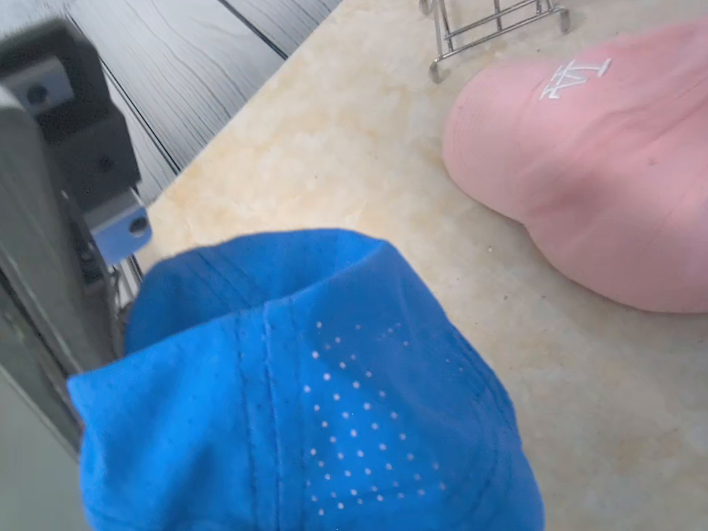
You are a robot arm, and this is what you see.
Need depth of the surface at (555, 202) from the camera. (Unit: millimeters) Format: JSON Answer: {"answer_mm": 359}
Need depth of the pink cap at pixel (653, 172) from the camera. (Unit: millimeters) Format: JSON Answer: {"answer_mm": 314}
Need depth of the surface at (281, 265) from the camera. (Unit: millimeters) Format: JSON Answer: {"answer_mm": 123}
